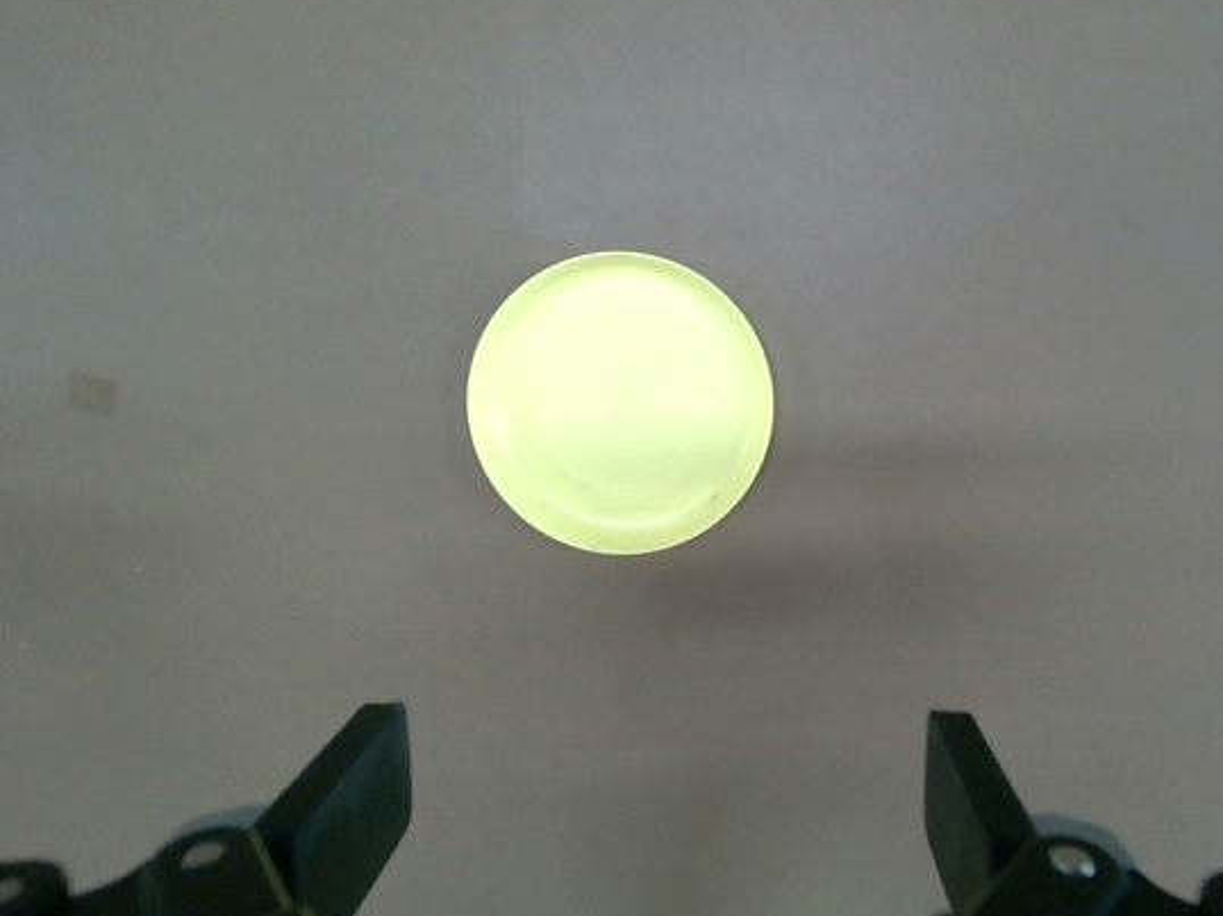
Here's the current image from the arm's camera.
[request] how wide the yellow plate is?
[reply] 186 mm
[request] The yellow plate — depth?
[reply] 544 mm
